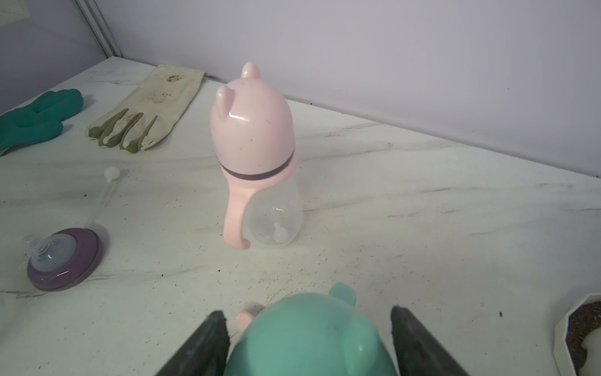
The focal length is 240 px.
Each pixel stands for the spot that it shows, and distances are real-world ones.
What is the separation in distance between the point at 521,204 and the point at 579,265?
0.085m

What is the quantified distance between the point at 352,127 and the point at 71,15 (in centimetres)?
69.5

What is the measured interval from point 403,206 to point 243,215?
22.9cm

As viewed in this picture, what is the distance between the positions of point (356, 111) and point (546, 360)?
0.413 m

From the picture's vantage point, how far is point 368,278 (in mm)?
275

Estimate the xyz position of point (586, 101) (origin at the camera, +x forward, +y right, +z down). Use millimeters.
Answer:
(327, 402, -113)

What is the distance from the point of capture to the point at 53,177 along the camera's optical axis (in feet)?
1.246

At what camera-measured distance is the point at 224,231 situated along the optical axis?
0.209m

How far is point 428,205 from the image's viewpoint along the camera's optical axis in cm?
33.3

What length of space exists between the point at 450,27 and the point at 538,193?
0.839 ft

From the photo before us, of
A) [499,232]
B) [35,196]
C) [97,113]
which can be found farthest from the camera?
[97,113]

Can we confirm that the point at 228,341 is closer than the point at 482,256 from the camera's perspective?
Yes

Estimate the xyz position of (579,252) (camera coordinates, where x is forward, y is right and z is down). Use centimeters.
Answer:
(28.6, 34.1, 7.3)

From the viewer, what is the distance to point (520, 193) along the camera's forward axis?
341 millimetres

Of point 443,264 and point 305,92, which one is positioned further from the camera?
point 305,92

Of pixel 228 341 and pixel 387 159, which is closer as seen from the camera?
pixel 228 341

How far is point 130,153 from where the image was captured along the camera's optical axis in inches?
16.09

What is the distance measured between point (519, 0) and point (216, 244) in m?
0.472

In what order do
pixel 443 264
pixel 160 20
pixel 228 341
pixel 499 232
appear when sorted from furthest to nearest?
pixel 160 20
pixel 499 232
pixel 443 264
pixel 228 341

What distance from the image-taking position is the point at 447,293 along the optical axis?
0.863ft

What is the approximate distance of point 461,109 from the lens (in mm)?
402

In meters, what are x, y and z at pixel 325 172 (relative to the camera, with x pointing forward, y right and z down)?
(0.374, 0.040, -0.023)

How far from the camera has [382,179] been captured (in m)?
0.363
